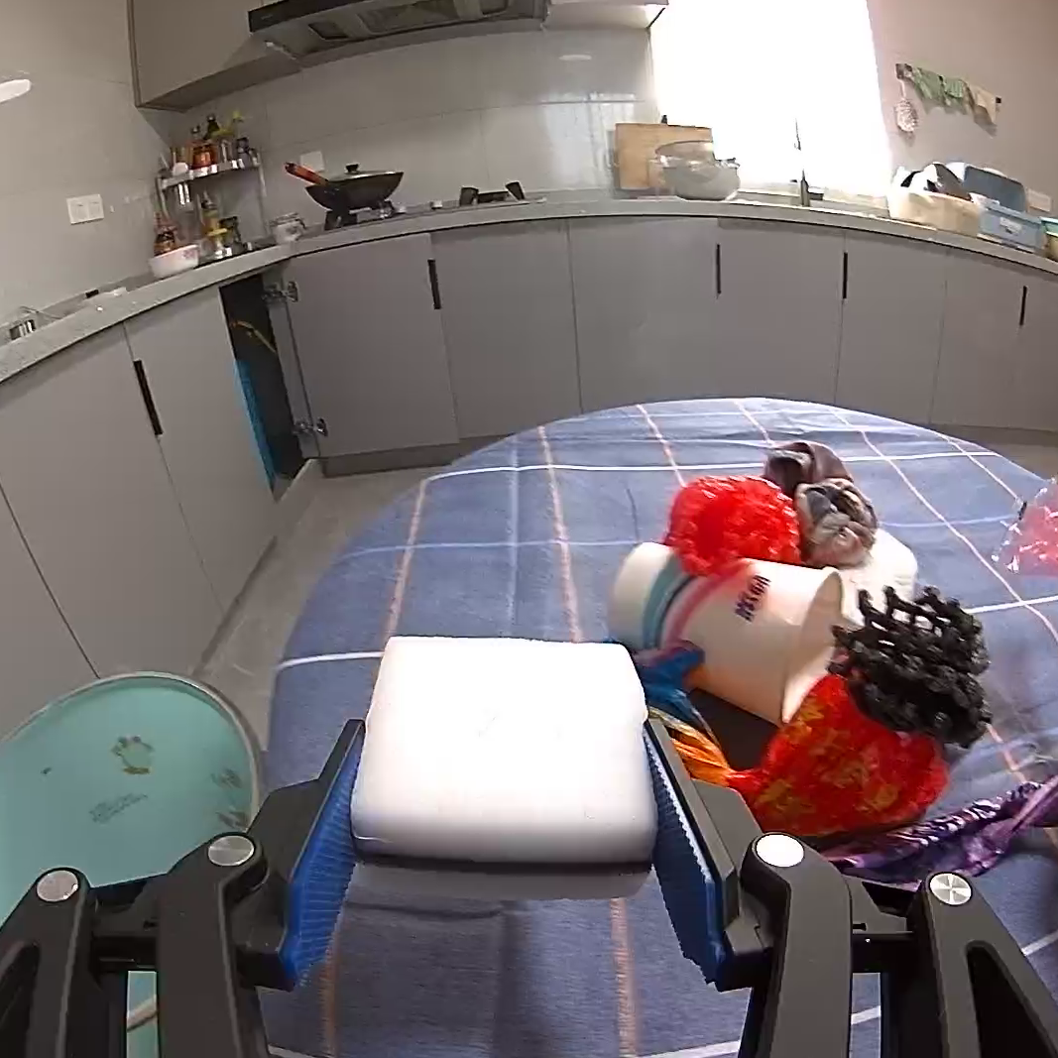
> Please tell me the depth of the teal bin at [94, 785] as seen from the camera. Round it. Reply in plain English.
From the viewpoint of this photo, the teal bin at [94, 785] is 32 cm away.
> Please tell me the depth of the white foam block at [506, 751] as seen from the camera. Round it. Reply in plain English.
From the viewpoint of this photo, the white foam block at [506, 751] is 11 cm away.
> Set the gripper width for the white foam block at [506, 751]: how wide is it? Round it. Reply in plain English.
In reality, the white foam block at [506, 751] is 5 cm wide.
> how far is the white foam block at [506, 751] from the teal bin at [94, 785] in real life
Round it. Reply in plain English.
The 3D distance between the teal bin at [94, 785] and the white foam block at [506, 751] comes to 35 cm.
